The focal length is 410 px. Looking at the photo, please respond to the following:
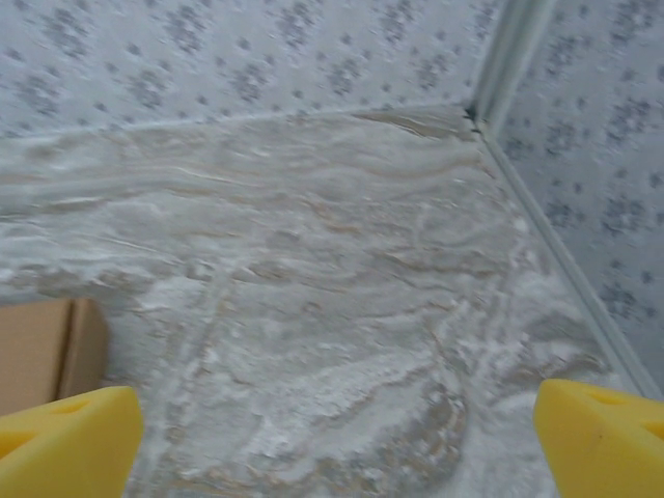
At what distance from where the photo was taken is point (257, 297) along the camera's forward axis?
13.64 inches

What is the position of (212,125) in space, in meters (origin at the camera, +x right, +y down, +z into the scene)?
(-0.145, -0.149, 0.483)

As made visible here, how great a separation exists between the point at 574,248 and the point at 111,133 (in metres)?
0.540

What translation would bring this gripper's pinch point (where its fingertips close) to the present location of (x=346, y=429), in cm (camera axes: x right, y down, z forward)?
(0.8, 9.2, 19.2)

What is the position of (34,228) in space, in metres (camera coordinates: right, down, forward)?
(-0.282, -0.020, 0.378)

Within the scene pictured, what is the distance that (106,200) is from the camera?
403 mm

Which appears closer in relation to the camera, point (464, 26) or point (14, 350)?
point (14, 350)

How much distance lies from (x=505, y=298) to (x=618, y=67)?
0.233m

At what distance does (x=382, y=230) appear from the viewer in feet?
1.304

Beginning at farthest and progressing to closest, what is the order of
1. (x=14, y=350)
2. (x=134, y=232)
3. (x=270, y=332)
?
(x=134, y=232)
(x=270, y=332)
(x=14, y=350)

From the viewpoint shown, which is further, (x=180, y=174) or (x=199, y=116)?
(x=199, y=116)

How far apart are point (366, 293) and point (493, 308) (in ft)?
0.362

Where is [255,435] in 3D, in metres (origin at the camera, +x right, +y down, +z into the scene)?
(-0.054, 0.129, 0.280)

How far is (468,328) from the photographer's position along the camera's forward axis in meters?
0.338

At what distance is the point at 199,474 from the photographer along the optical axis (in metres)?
0.264

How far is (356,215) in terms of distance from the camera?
40.8cm

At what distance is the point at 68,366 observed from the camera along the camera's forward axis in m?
0.255

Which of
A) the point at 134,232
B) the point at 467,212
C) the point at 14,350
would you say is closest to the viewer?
the point at 14,350

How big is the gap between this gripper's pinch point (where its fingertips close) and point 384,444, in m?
0.215

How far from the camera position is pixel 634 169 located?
0.358m

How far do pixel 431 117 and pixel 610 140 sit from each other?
20.4cm

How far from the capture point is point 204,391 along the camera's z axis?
0.973ft

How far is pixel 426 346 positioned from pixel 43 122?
0.497m

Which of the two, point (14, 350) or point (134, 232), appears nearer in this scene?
point (14, 350)

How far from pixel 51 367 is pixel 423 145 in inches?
16.32

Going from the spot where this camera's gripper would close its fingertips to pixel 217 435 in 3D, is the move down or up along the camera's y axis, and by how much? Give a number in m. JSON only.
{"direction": "down", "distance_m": 0.093}

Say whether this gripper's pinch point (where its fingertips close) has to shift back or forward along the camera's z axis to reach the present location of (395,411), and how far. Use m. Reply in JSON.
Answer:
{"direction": "forward", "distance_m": 0.201}
